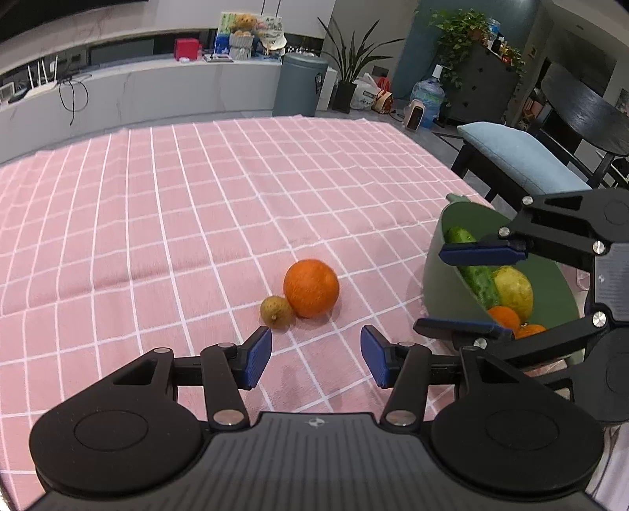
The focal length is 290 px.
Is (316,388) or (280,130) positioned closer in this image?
(316,388)

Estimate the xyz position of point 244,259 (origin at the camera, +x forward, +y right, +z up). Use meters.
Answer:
(0.267, -0.066, 0.002)

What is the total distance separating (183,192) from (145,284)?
0.449 ft

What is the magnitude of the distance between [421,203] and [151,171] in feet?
1.271

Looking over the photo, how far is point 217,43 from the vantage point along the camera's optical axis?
4.278 ft

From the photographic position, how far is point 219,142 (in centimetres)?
41.3

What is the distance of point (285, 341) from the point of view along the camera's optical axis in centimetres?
22.4

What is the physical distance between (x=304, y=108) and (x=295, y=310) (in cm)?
152.8

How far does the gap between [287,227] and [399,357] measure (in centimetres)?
22.3

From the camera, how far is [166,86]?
3.851 feet

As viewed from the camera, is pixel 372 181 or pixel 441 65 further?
pixel 441 65

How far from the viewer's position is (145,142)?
0.374 m

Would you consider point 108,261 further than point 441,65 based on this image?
No

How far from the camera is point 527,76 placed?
8.165 feet

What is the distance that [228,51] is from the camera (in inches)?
53.05

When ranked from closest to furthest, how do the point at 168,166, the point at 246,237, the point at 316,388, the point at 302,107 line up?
the point at 316,388 → the point at 246,237 → the point at 168,166 → the point at 302,107

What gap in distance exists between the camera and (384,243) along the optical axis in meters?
0.332

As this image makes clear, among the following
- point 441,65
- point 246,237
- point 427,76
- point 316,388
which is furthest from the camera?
point 427,76

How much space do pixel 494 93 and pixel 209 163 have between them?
3241 mm

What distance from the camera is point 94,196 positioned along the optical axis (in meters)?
0.275

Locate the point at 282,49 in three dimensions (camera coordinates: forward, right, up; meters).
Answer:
(1.451, -0.206, 1.308)

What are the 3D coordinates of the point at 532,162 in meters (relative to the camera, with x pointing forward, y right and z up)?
(0.531, 0.522, 0.239)

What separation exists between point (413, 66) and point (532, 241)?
105.30 inches
